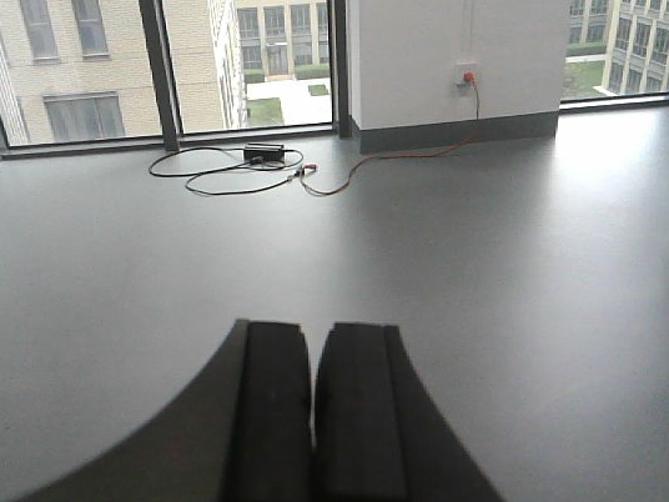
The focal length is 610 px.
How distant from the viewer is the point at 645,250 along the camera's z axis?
1885mm

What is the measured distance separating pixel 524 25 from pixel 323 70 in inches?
33.77

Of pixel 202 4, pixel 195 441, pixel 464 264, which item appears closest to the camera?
pixel 195 441

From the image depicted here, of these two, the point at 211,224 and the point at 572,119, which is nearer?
the point at 211,224

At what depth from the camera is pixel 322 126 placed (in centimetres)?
284.6

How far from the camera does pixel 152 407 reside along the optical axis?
4.464 ft

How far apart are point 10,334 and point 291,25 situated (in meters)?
1.749

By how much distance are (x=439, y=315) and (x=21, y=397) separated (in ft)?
3.385

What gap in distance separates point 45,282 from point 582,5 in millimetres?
2505

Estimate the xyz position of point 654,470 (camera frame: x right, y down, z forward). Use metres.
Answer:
(0.595, 0.408, 1.205)

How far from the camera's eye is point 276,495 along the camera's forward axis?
8.7cm

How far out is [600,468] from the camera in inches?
47.58

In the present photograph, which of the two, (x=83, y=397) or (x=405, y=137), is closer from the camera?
(x=83, y=397)

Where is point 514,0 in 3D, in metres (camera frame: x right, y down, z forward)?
(0.707, -0.986, 2.448)

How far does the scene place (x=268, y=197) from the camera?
2279 mm

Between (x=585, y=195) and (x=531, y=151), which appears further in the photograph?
(x=531, y=151)

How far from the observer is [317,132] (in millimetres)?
2848

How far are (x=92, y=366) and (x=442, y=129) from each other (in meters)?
1.744

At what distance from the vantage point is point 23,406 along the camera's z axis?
1.366 m

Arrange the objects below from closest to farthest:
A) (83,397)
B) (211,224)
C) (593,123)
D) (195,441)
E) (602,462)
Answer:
1. (195,441)
2. (602,462)
3. (83,397)
4. (211,224)
5. (593,123)

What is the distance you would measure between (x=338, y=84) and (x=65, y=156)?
1.270 m

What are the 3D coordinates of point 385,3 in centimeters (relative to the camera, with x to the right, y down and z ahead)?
(19.5, -96.1, 237.6)

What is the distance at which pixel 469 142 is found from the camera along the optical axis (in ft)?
8.795
